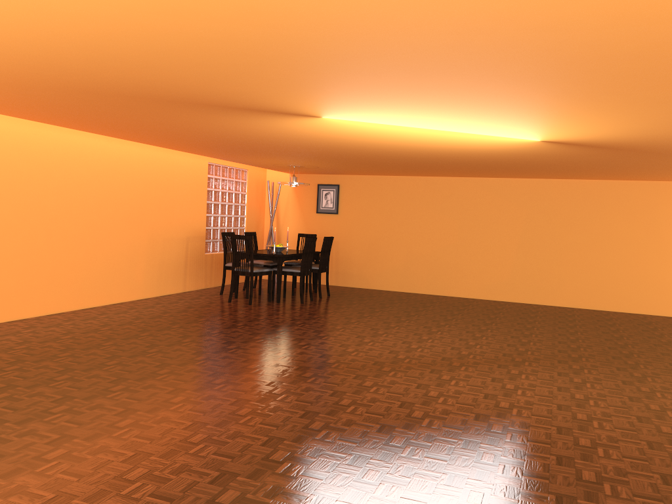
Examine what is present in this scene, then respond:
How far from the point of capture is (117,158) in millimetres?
6239

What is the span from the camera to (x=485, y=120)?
146 inches

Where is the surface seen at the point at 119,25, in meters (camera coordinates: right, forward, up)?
(-0.80, 2.15, 0.83)

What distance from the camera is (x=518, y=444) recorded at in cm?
280

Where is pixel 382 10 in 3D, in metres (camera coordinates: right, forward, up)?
(0.15, 1.86, 0.77)

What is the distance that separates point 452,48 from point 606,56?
590 mm

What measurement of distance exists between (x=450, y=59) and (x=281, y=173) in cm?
707

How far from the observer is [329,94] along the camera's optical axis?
3.17 metres

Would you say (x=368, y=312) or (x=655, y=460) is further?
(x=368, y=312)

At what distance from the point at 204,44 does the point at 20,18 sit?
66 cm

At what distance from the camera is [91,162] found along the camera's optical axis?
5.90 meters

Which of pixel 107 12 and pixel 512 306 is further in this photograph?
pixel 512 306

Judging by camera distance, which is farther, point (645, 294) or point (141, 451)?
point (645, 294)

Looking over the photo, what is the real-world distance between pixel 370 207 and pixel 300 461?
21.4 feet

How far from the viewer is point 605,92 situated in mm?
2819

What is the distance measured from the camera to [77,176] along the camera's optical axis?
5734mm

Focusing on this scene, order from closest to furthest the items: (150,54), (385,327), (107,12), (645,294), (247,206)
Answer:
(107,12) < (150,54) < (385,327) < (645,294) < (247,206)

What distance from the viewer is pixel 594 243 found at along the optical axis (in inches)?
303

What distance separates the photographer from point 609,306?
7.65 meters

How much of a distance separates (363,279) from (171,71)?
6313 mm

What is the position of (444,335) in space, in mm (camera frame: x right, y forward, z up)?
(1020, 5468, -780)

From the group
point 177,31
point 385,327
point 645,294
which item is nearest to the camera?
point 177,31

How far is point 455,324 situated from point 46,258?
4071mm
